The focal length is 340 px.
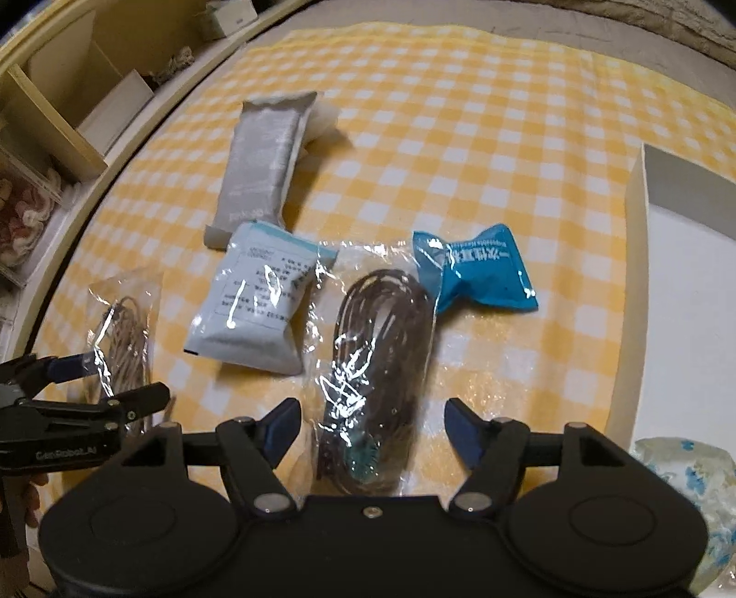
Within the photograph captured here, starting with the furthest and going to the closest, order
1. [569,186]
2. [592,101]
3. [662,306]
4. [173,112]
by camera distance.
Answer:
1. [173,112]
2. [592,101]
3. [569,186]
4. [662,306]

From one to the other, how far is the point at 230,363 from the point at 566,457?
18.8cm

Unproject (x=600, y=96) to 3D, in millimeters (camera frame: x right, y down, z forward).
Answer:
(233, -232, 242)

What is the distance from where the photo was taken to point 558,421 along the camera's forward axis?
15.0 centimetres

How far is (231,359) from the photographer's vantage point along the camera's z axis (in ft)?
0.585

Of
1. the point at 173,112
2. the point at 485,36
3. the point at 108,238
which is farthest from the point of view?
the point at 173,112

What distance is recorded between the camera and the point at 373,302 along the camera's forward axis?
14.9 centimetres

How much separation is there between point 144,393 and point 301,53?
1.579ft

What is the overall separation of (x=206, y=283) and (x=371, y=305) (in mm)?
150

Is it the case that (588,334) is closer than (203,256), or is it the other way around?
(588,334)

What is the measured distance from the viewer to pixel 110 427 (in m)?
0.125

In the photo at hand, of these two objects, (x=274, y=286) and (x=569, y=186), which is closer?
(x=274, y=286)

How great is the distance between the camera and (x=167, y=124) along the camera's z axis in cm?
37.7

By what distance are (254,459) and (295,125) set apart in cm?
24.0

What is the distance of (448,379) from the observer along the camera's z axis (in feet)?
0.574

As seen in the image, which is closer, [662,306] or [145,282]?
[662,306]

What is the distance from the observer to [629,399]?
0.381 ft

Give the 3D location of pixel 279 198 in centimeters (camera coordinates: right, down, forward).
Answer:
(-6.7, -8.4, 22.3)

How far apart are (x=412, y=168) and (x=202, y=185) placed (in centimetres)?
20.0

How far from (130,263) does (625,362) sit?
1.267ft

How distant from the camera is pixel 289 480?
0.161m

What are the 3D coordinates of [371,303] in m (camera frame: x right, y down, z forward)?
(-0.002, -0.007, 0.149)

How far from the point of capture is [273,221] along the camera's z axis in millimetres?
220
